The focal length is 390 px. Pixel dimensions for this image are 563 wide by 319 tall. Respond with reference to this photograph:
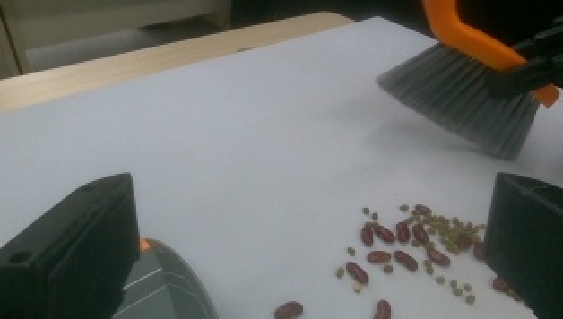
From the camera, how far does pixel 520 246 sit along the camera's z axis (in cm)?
8.2

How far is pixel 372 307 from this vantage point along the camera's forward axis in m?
0.22

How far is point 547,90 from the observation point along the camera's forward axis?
12.22 inches

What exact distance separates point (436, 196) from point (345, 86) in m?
0.17

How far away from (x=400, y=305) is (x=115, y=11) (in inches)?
59.55

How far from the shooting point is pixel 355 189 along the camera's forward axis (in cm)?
29.8

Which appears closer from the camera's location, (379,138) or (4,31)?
(379,138)

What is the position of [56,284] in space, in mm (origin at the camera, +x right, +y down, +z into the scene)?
(-34, 19, 57)

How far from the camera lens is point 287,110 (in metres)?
0.38

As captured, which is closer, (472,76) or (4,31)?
(472,76)

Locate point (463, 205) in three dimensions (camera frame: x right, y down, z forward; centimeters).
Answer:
(13.8, 3.5, 29.9)

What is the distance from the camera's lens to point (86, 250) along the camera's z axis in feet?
0.21

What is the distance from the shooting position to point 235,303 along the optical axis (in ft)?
0.69

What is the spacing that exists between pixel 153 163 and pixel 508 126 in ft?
0.99

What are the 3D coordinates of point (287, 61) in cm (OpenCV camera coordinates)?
(0.7, -11.5, 46.1)

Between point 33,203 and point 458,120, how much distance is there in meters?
0.33

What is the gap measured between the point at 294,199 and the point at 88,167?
5.99 inches

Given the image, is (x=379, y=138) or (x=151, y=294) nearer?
(x=151, y=294)

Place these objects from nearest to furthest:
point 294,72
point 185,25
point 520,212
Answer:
point 520,212
point 294,72
point 185,25

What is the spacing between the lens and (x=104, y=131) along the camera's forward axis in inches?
12.36

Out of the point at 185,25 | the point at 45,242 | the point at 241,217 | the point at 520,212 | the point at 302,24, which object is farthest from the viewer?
the point at 185,25

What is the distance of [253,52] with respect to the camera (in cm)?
47.0

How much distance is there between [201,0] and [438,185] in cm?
155.2
